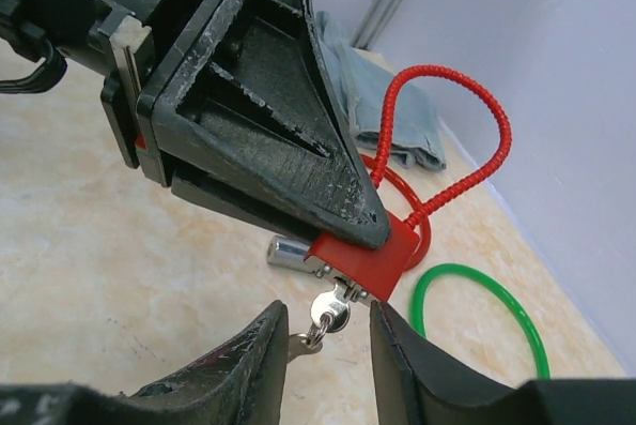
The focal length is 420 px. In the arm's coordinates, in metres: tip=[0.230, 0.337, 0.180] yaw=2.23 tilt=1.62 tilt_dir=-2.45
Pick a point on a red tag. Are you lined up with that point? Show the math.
Red tag: pixel (374, 272)
Going straight down, the gripper lands at: (331, 310)
Gap right in the image ≈ 0.008 m
Gap up in the image ≈ 0.009 m
Image right, in the arm's axes = (cos(yaw), sin(yaw)) = (cos(2.23), sin(2.23)) = (-0.612, 0.790)
Image up, in the arm's axes = (-sin(yaw), cos(yaw)) = (-0.790, -0.612)
Move = gap right · image right + gap up · image up = 0.008 · (-0.612, 0.790) + 0.009 · (-0.790, -0.612) = (-0.012, 0.001) m
Target = tip + move = (0.230, 0.337) + (-0.012, 0.001) = (0.218, 0.338) m
Length of the move = √((-0.012)² + 0.001²) = 0.012 m
Lined up (within 0.02 m)? 0.012 < 0.02, so yes
